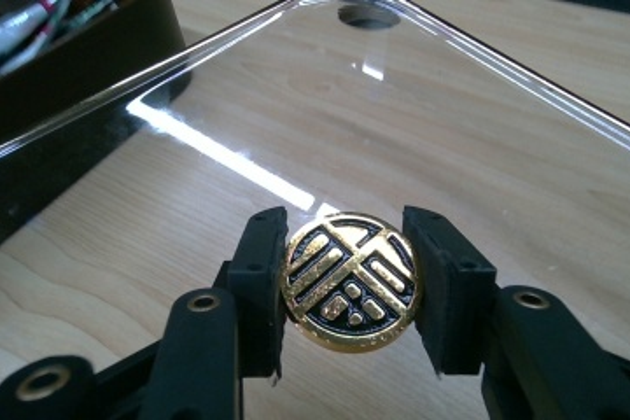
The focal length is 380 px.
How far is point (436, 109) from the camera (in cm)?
22.9
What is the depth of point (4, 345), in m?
0.15
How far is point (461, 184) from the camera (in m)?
0.20
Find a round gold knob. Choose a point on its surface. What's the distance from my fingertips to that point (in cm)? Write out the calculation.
Where the fingertips would meet: pixel (342, 232), depth ≈ 11.2 cm
Round gold knob: pixel (350, 286), depth ≈ 8.6 cm
Ahead = object depth - fingertip depth = 8.6 - 11.2 = -2.6 cm
Right of the fingertips ≈ 0.0 cm
Down from the fingertips ≈ 1.1 cm
Straight-line distance = sqrt(ahead^2 + right^2 + down^2) = sqrt((-2.6)^2 + 0.0^2 + 1.1^2) = 2.8 cm
